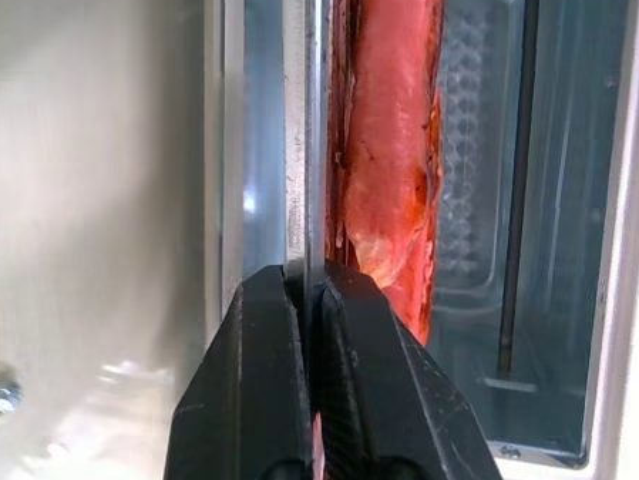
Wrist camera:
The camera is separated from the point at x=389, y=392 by 2.5 inches.
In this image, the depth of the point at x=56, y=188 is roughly 7.5 inches.
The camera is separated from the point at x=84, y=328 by 8.0 inches.
